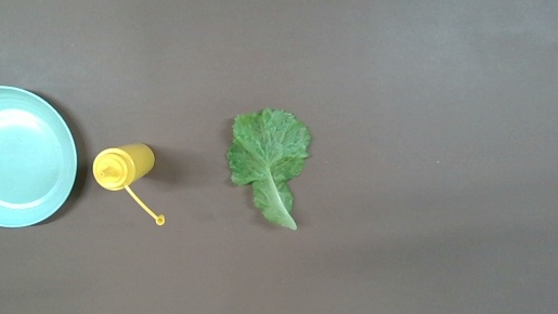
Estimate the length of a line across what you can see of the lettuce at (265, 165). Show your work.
Actual size ≈ 14.2 cm
Endpoints: (258, 208), (276, 109)
Size in the image = √((276 - 258)² + (208 - 109)²) = 101 px
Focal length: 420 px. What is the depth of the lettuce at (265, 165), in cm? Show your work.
Depth = focal length × actual size / size in the image = 420 × 14.2 / 101 = 59.0 cm
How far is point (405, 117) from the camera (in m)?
0.592
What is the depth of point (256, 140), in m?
0.583
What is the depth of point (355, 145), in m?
0.601
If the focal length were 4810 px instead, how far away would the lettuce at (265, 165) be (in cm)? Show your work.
Depth = focal length × actual size / size in the image = 4810 × 14.2 / 101 = 676.3 cm
